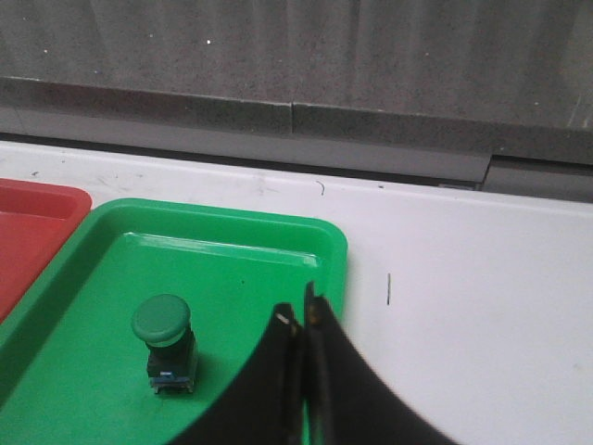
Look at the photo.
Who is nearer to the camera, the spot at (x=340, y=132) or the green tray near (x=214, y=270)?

the green tray near (x=214, y=270)

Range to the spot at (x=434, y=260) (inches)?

about 17.9in

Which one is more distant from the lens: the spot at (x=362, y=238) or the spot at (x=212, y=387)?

the spot at (x=362, y=238)

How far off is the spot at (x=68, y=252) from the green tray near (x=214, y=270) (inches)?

about 5.2in

